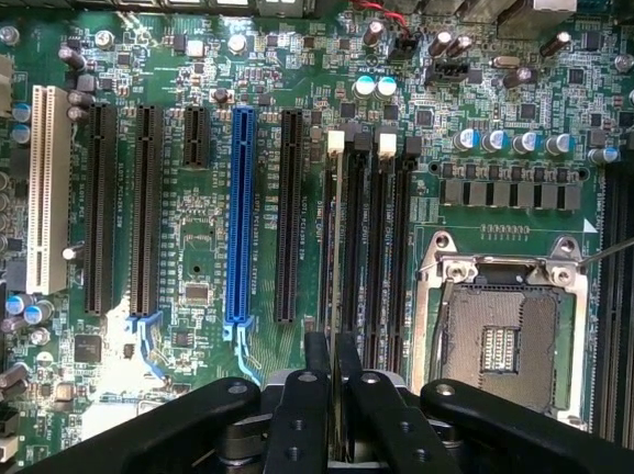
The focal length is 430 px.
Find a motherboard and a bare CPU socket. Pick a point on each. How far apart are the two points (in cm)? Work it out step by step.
Motherboard: at (198, 79), depth ≈ 18.9 cm
Bare CPU socket: at (499, 333), depth ≈ 18.9 cm
Gap in the image plane ≈ 17.3 cm
Depth gap = 18.9 - 18.9 = 0.0 cm
Total distance = sqrt(gap in the image plane^2 + depth gap^2) = sqrt(17.3^2 + 0.0^2) = 17.3 cm
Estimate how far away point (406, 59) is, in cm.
18.8
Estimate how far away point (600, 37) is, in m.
0.188
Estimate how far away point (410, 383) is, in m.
0.189
